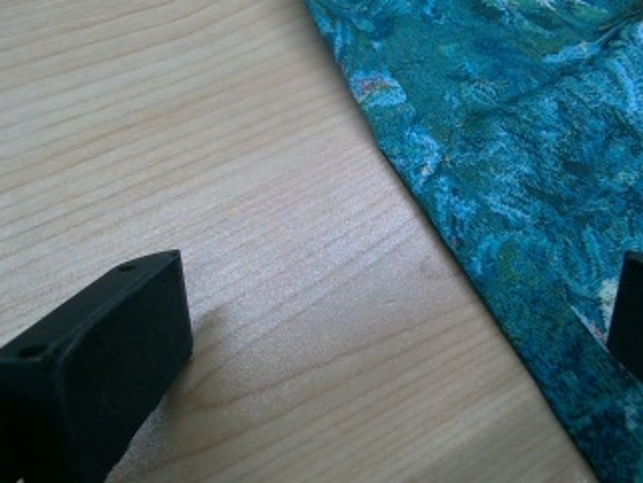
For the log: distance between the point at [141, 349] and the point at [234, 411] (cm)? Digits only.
2.8
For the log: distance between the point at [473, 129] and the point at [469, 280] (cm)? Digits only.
4.7
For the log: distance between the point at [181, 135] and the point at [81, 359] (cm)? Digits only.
8.1
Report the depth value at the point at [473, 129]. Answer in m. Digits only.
0.122
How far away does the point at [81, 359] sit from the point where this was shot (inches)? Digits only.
2.3
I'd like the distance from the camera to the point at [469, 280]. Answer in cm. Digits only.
10.3
